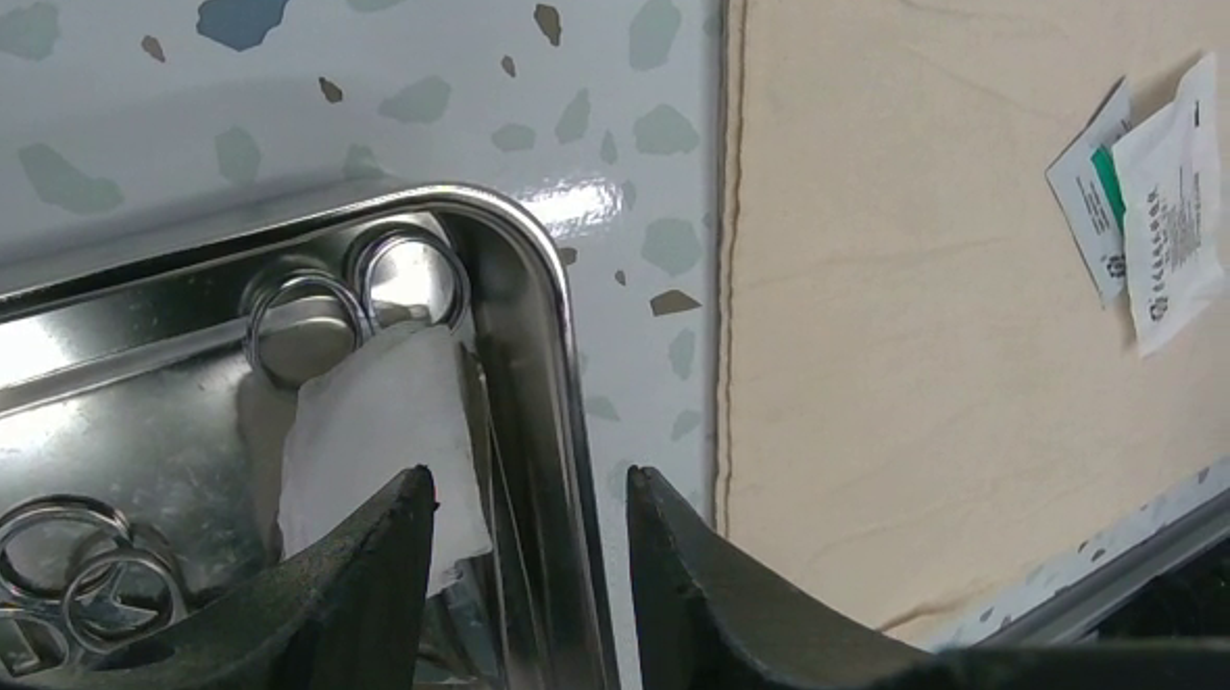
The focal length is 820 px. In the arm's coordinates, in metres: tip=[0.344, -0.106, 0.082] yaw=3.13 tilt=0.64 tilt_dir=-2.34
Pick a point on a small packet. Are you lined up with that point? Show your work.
Small packet: pixel (1168, 159)
Going straight down, the gripper lands at: (432, 365)
Offset right in the picture ≈ 0.311 m
Offset up in the picture ≈ 0.027 m
Picture right, in the arm's axes = (cos(yaw), sin(yaw)) = (cos(3.13), sin(3.13)) = (-1.000, 0.012)
Picture up, in the arm's axes = (-sin(yaw), cos(yaw)) = (-0.012, -1.000)
Move = offset right × picture right + offset up × picture up = 0.311 × (-1.000, 0.012) + 0.027 × (-0.012, -1.000) = (-0.311, -0.023) m
Target = tip + move = (0.344, -0.106) + (-0.311, -0.023) = (0.033, -0.129) m
Length of the move = √((-0.311)² + (-0.023)²) = 0.312 m
Lined up (within 0.02 m)? 0.312 ≥ 0.02, so no
